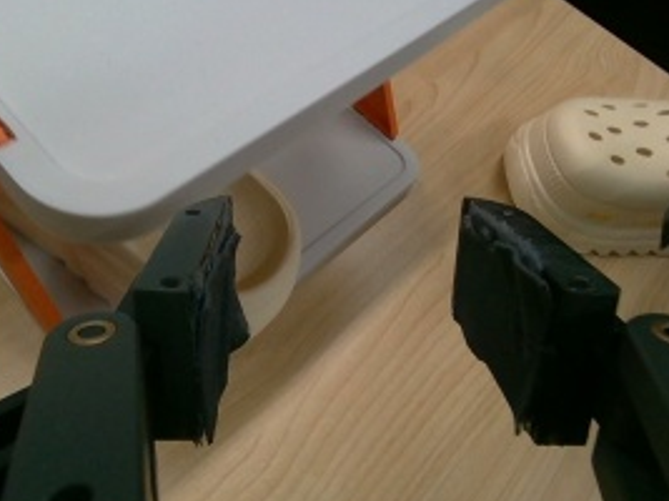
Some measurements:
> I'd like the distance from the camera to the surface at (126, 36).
13.6cm
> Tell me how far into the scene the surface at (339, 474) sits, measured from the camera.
26.4cm
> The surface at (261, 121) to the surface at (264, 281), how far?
11.4cm
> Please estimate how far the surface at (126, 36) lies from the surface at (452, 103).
32.1cm
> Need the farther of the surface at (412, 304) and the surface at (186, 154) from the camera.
the surface at (412, 304)
